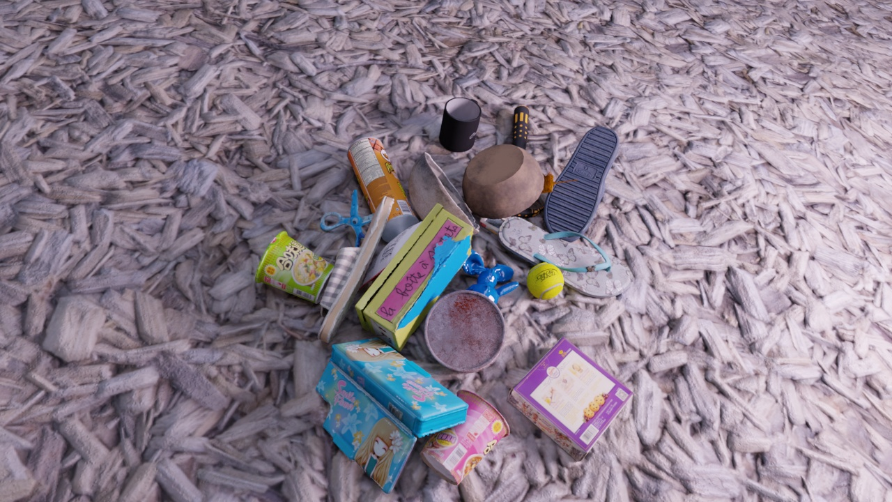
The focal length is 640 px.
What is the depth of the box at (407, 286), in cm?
104.5
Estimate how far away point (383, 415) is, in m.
0.882
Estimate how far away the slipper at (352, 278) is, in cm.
106.0
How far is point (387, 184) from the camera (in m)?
1.188
